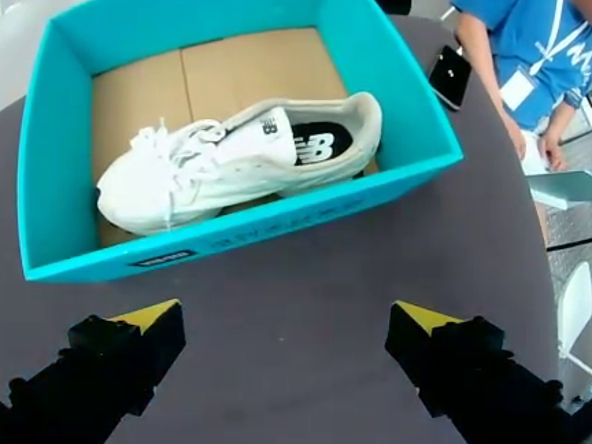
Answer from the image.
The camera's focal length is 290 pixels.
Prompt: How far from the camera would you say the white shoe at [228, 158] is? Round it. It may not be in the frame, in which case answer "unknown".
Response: Along the camera's viewing axis, the white shoe at [228, 158] is 23 cm out.

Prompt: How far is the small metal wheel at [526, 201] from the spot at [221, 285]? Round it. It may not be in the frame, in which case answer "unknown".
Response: unknown

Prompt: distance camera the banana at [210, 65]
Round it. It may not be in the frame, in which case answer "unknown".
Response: unknown

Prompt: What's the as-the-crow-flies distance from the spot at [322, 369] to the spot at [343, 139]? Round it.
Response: From the spot at [322, 369] to the spot at [343, 139] it is 26 cm.

